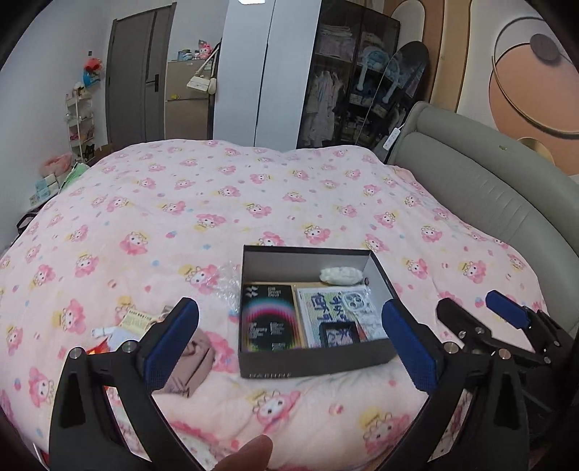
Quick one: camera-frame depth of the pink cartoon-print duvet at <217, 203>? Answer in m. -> Approximately 0.711 m.
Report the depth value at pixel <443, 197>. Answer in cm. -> Approximately 90.5 cm.
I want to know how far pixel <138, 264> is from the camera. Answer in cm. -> Approximately 44.4 cm.
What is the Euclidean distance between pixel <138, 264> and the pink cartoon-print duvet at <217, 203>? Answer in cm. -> Approximately 34.4 cm.
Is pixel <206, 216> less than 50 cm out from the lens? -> Nope.
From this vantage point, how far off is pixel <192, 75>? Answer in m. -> Approximately 1.433 m.
